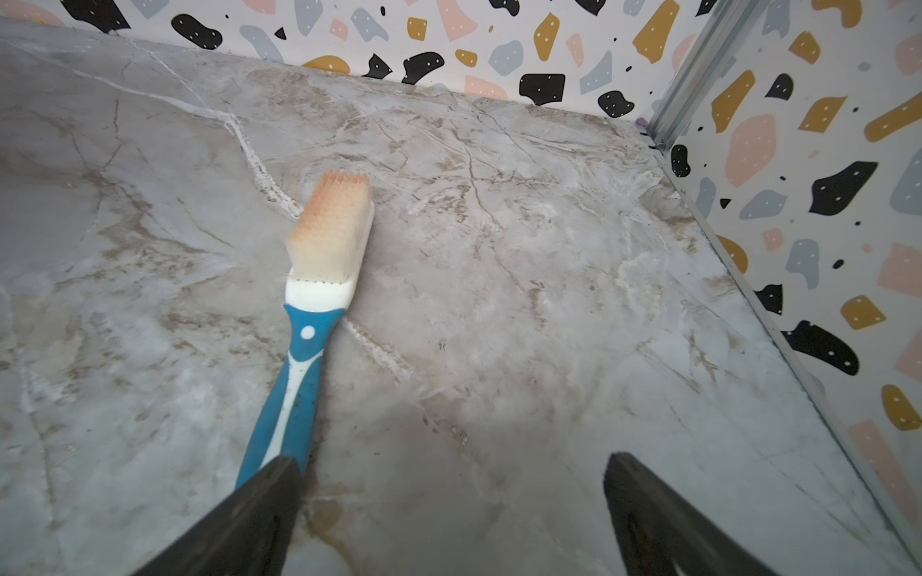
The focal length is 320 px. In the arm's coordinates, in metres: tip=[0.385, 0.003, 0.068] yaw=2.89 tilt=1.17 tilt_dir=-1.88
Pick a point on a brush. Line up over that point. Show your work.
Brush: pixel (328, 238)
Spot straight below the gripper: (437, 503)
Error right in the picture ≈ -0.064 m
Error up in the picture ≈ 0.099 m
Picture right, in the arm's axes = (cos(yaw), sin(yaw)) = (cos(2.89), sin(2.89)) = (-0.969, 0.249)
Picture up, in the arm's axes = (-sin(yaw), cos(yaw)) = (-0.249, -0.969)
Move = error right · picture right + error up · picture up = -0.064 · (-0.969, 0.249) + 0.099 · (-0.249, -0.969) = (0.037, -0.112) m
Target = tip + move = (0.385, 0.003) + (0.037, -0.112) = (0.422, -0.109) m
Length of the move = √(0.037² + (-0.112)²) = 0.118 m
Lined up before moving (within 0.02 m)? 0.118 ≥ 0.02, so no
